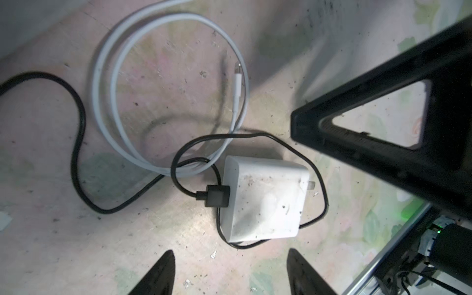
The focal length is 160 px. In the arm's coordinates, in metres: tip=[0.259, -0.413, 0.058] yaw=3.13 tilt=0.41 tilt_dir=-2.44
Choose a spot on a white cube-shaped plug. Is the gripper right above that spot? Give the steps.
White cube-shaped plug: at (268, 183)
Spot straight below the gripper: (221, 229)
Offset right in the image ~ 0.029 m
Offset up in the image ~ 0.031 m
Image right, in the arm's axes = (cos(yaw), sin(yaw)) = (cos(3.13), sin(3.13)) = (-1.000, 0.012)
Image up, in the arm's axes = (-sin(yaw), cos(yaw)) = (-0.012, -1.000)
Move = offset right * image right + offset up * image up = 0.029 * (-1.000, 0.012) + 0.031 * (-0.012, -1.000) = (-0.029, -0.031) m
Goal = tip + move = (0.259, -0.413) + (-0.029, -0.031) = (0.230, -0.444) m
Length of the move = sqrt((-0.029)**2 + (-0.031)**2) = 0.042 m
Lined up (within 0.02 m)? 0.042 >= 0.02, so no
